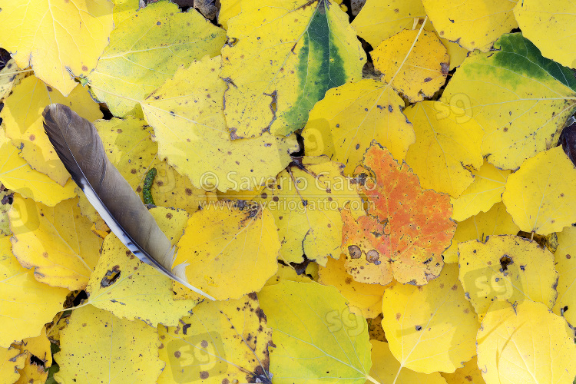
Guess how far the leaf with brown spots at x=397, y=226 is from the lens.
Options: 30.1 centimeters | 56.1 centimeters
30.1 centimeters
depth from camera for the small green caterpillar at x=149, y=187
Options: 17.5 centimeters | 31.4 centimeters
31.4 centimeters
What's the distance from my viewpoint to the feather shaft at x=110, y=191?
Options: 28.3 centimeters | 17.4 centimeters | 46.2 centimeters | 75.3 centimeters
28.3 centimeters
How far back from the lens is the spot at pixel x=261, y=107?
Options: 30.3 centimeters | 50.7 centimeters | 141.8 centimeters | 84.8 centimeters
30.3 centimeters
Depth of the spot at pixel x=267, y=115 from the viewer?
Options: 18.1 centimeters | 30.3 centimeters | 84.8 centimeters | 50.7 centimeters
30.3 centimeters
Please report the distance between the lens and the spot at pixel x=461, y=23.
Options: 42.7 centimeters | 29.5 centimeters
29.5 centimeters
